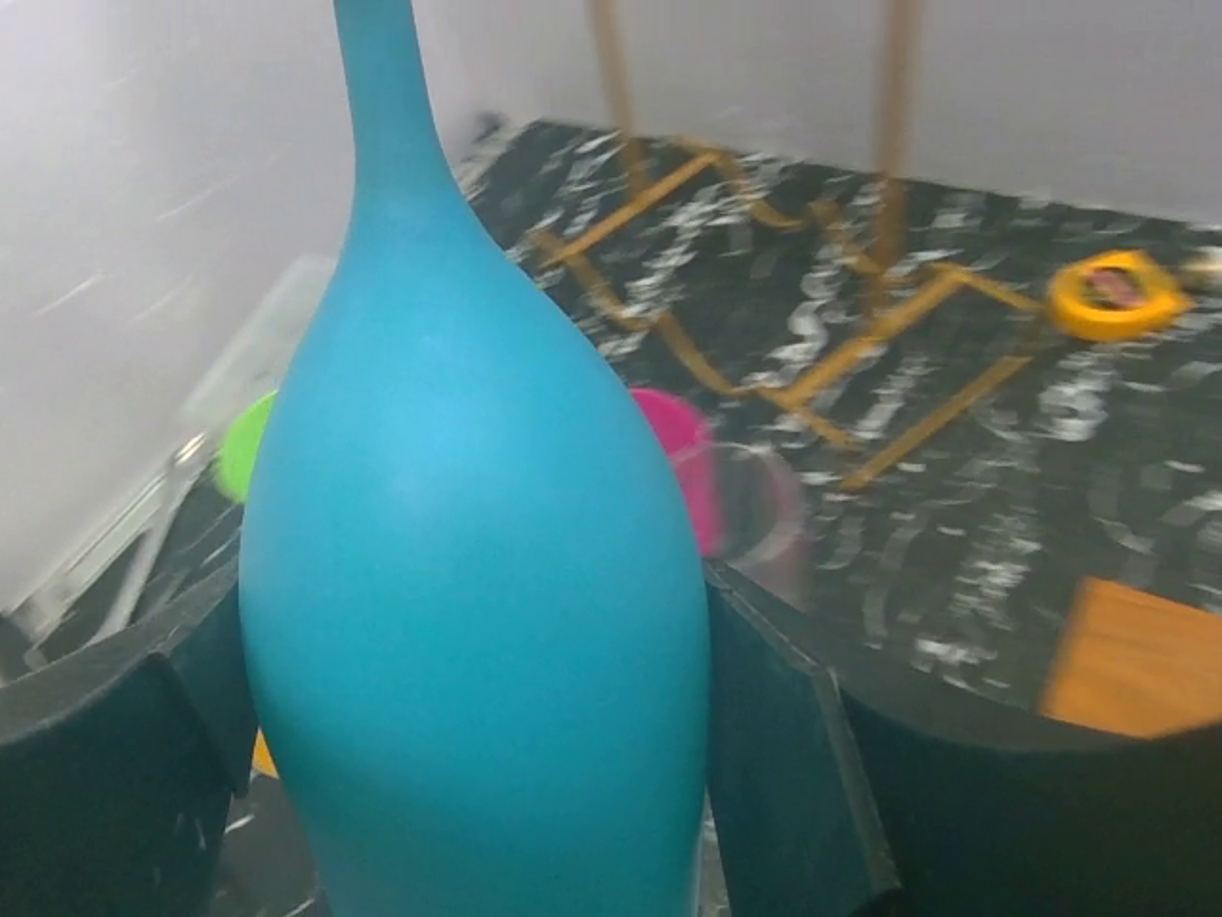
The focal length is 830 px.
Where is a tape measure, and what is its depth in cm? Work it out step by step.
Location: (1117, 297)
Edges: (1052, 317), (1173, 277)
Size in the image = sqrt((1173 - 1052)^2 + (317 - 277)^2) = 127 px
Real size ≈ 8.2 cm
Distance = focal length * real size / size in the image = 830 * 8.2 / 127 = 53.6 cm
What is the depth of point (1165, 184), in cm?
54.3
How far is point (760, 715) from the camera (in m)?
0.106
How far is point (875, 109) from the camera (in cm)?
62.8
